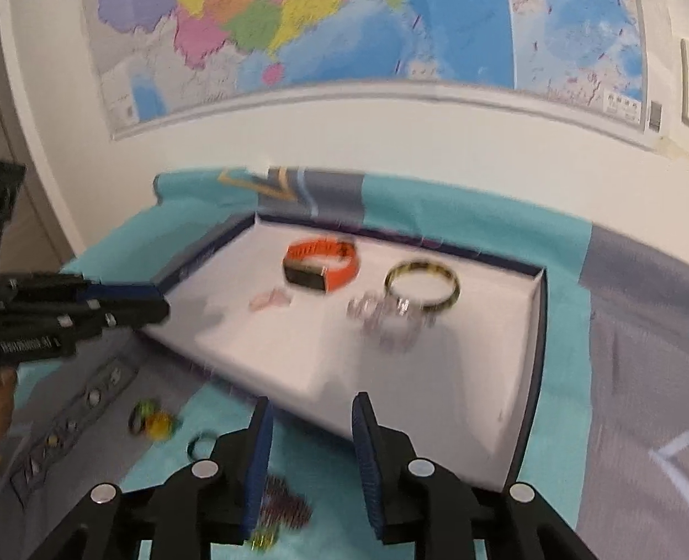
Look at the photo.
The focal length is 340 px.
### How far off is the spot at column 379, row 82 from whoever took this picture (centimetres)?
31.5 centimetres

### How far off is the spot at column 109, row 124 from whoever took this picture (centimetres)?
58.1 centimetres

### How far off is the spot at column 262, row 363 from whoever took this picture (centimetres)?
22.4 centimetres

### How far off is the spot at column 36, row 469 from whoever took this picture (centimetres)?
14.4 centimetres

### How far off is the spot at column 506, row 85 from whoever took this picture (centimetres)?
25.4 centimetres

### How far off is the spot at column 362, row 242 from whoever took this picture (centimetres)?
31.2 centimetres

